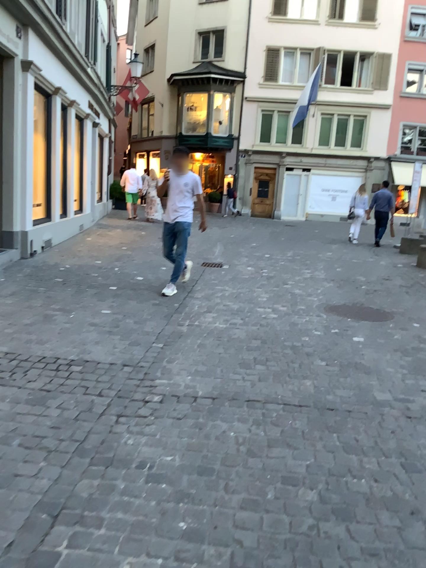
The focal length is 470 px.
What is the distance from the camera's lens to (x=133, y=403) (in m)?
2.83

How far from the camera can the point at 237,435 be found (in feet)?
8.25

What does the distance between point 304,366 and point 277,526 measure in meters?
1.78

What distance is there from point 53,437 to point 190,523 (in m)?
0.93

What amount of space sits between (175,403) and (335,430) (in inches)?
36.9

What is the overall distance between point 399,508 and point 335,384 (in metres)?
1.27

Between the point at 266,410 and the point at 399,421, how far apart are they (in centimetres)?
77

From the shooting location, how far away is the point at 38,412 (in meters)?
2.63

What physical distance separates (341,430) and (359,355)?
4.43 ft

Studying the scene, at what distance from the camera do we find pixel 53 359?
339 cm

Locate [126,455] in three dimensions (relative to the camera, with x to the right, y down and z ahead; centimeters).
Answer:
(-42, 86, 229)

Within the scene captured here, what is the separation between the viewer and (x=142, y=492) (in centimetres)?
202

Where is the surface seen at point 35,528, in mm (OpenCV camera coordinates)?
(-665, 943, 1781)

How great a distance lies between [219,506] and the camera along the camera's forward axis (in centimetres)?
195

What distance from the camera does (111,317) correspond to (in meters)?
4.50

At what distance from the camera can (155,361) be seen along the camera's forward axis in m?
3.52

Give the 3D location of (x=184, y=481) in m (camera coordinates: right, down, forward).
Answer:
(-0.12, 0.91, 2.10)

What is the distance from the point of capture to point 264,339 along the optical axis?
413 centimetres
